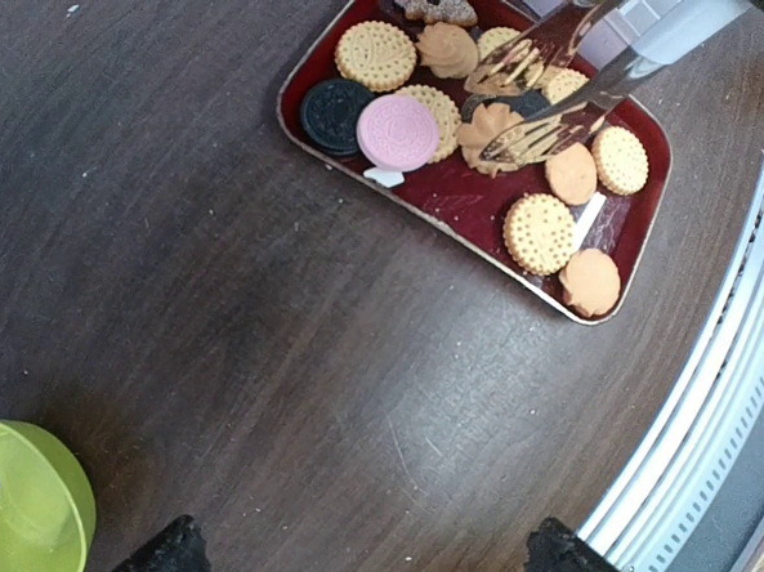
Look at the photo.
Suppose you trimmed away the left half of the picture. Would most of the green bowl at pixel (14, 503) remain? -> no
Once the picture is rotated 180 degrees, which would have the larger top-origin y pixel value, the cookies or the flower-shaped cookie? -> the flower-shaped cookie
